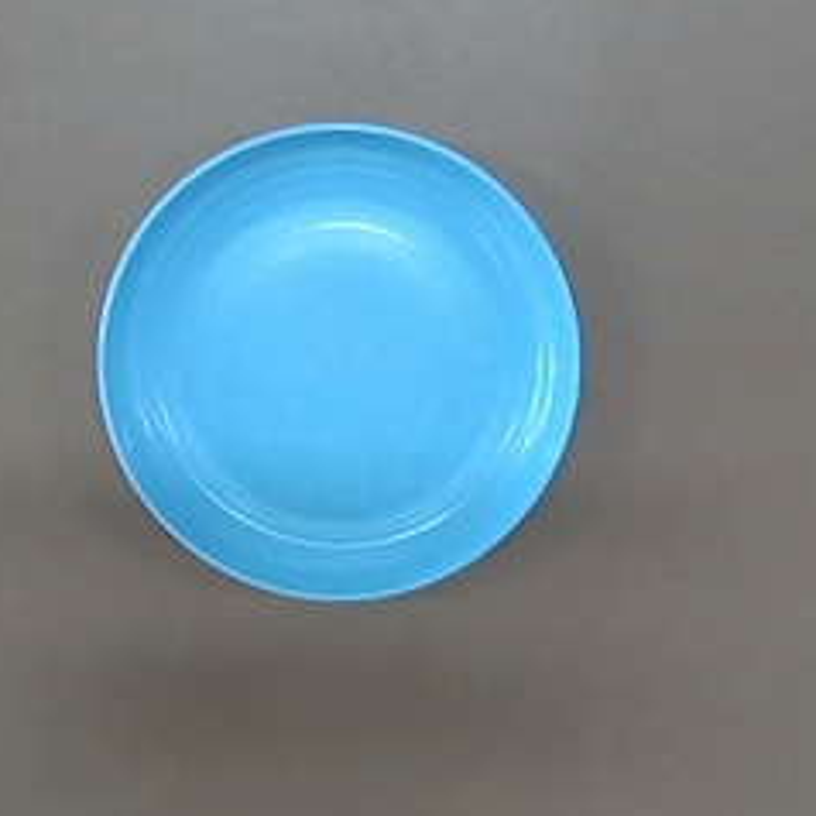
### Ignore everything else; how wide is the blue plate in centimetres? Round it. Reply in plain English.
The span of the blue plate from edge to edge is 20 cm.

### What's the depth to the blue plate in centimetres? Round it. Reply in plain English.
As far as I can tell, the blue plate is 56 cm from the camera.

